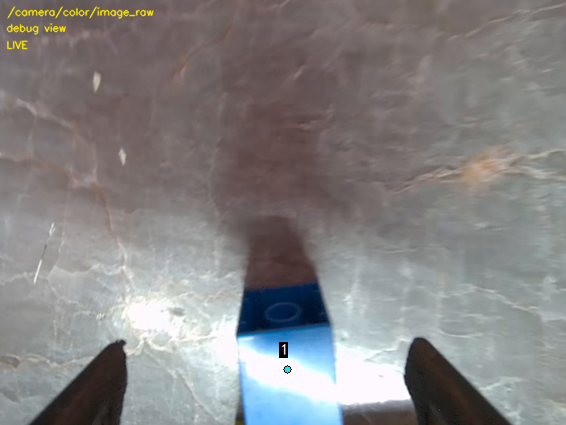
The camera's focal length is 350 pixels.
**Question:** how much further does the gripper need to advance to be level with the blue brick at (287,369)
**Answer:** The blue brick at (287,369) is 1.1 cm ahead.

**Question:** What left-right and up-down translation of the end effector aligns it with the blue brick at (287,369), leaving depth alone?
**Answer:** Move 0.8 cm to the right and 1.9 cm down.

